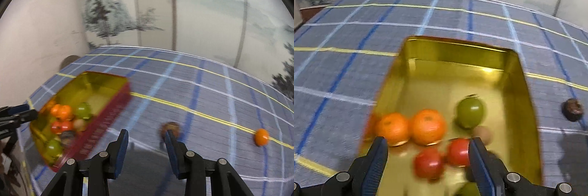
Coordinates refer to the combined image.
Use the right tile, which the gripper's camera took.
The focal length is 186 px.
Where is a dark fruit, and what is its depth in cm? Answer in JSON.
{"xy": [573, 110], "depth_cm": 22.1}
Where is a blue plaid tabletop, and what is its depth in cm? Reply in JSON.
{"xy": [320, 69], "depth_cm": 29.9}
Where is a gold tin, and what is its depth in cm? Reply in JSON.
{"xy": [523, 81], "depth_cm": 22.5}
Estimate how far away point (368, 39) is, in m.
0.36
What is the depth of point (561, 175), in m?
0.18
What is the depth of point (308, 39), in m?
0.37
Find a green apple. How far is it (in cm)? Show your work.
Position in the image: (470, 113)
Edge pixels: (459, 100), (478, 125)
Apparent span = sqrt((478 - 459)^2 + (125 - 100)^2) = 31 px
Actual span ≈ 3.6 cm
Depth = focal length * actual span / apparent span = 186 * 3.6 / 31 = 21.6 cm
